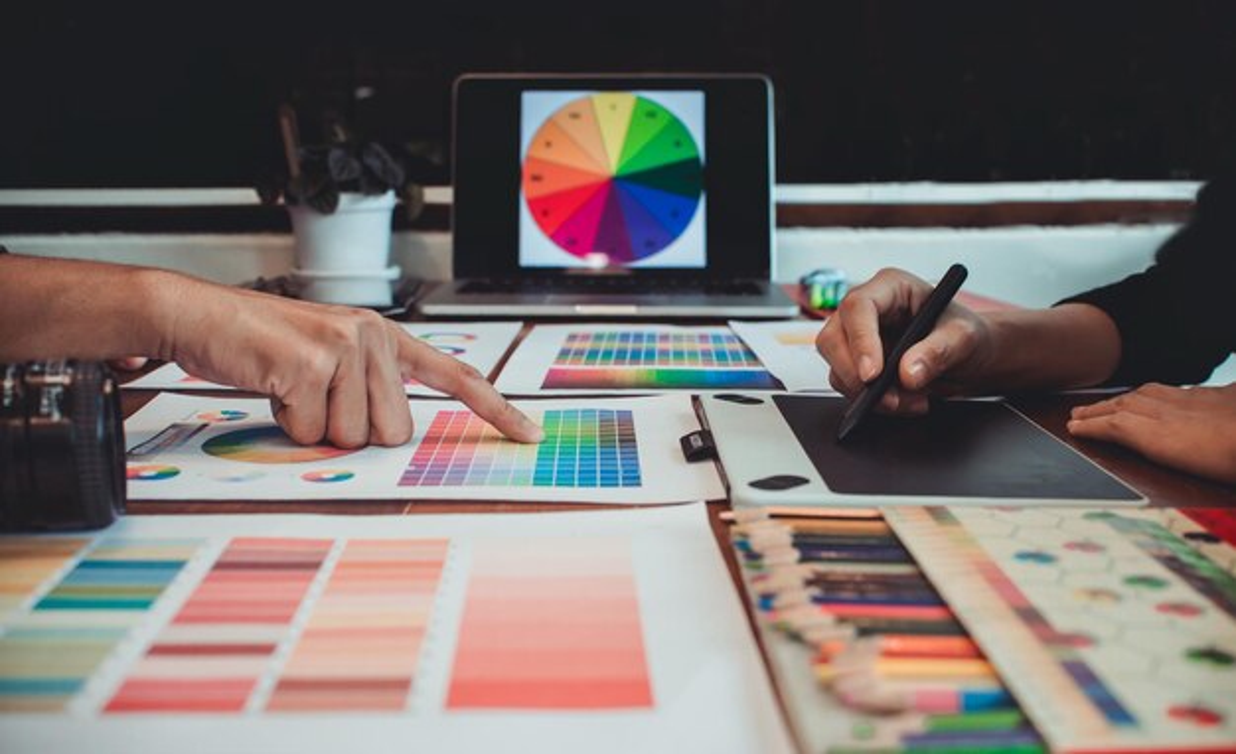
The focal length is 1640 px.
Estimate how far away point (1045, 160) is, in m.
1.644
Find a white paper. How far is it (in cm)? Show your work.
Pixel: (255, 470)
Edge pixels: (131, 452), (711, 464)
Span in the image = sqrt((711 - 131)^2 + (464 - 452)^2) = 580 px
True span ≈ 31.0 cm
Depth = focal length * true span / span in the image = 1640 * 31.0 / 580 = 87.7 cm
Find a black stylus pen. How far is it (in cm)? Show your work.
Pixel: (901, 348)
Edge pixels: (838, 441), (962, 267)
Span in the image = sqrt((962 - 838)^2 + (441 - 267)^2) = 214 px
True span ≈ 12.2 cm
Depth = focal length * true span / span in the image = 1640 * 12.2 / 214 = 93.5 cm
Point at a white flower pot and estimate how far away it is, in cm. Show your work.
Pixel: (346, 251)
Edge pixels: (336, 302), (356, 194)
Span in the image = sqrt((356 - 336)^2 + (302 - 194)^2) = 110 px
True span ≈ 9.3 cm
Depth = focal length * true span / span in the image = 1640 * 9.3 / 110 = 138.7 cm
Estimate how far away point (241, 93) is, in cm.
159.1
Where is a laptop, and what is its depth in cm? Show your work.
Pixel: (615, 198)
Edge pixels: (457, 198), (769, 198)
Span in the image = 769 - 457 = 312 px
True span ≈ 27.9 cm
Depth = focal length * true span / span in the image = 1640 * 27.9 / 312 = 146.7 cm
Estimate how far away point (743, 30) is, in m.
1.596
